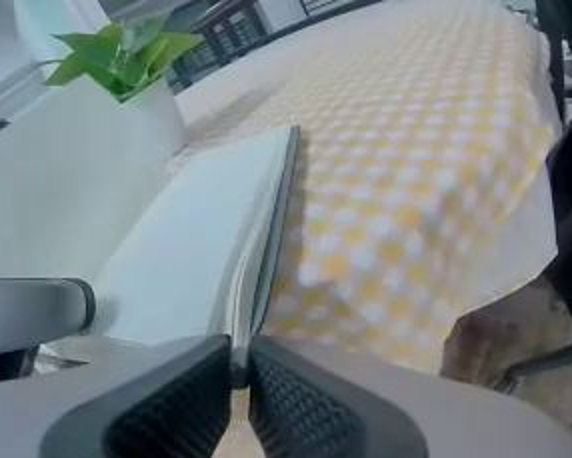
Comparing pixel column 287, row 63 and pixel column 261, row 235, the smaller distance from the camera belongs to pixel column 261, row 235.
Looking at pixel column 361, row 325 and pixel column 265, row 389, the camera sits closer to pixel column 265, row 389.
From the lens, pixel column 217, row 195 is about 213 mm away.
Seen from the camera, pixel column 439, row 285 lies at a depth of 164 mm.
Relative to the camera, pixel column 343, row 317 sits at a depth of 149 mm.
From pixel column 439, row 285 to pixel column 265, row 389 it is 115 mm.
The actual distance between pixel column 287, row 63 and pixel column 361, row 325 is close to 496 mm.
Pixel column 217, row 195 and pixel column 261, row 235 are 71 mm apart.
